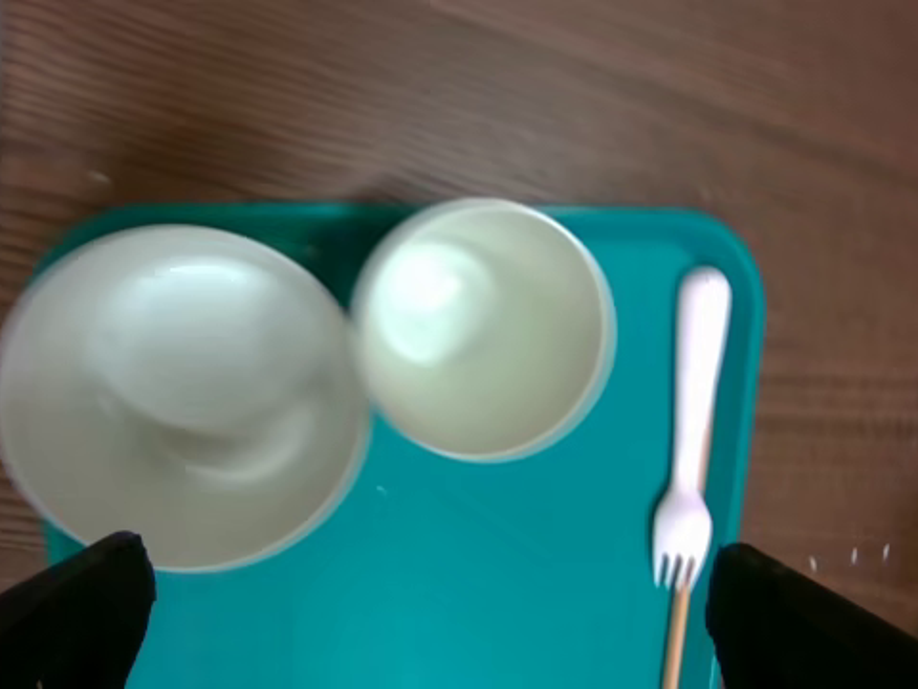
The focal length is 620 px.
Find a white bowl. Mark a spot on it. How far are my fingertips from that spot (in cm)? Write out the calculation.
Where the fingertips would meet: at (426, 566), depth ~ 9.5 cm
White bowl: at (182, 418), depth ~ 25.0 cm
Ahead = object depth - fingertip depth = 25.0 - 9.5 = 15.5 cm
Right of the fingertips ~ -10.0 cm
Down from the fingertips ~ -0.5 cm
Distance = sqrt(ahead**2 + right**2 + down**2) = sqrt(15.5**2 + (-10.0)**2 + (-0.5)**2) = 18.5 cm
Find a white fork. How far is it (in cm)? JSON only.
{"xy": [704, 297], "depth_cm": 27.3}
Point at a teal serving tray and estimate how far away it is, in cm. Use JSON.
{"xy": [465, 582], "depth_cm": 29.1}
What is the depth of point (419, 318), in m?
0.258
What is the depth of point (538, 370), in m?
0.220
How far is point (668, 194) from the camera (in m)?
0.274
